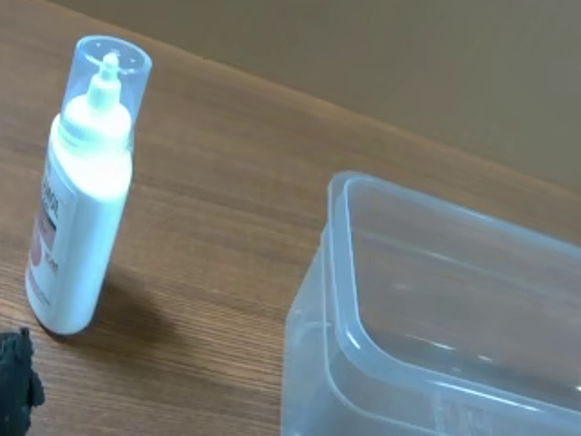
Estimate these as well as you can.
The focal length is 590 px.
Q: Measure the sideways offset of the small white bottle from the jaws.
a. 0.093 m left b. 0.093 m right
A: a
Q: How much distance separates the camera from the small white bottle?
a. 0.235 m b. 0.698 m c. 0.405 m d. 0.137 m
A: a
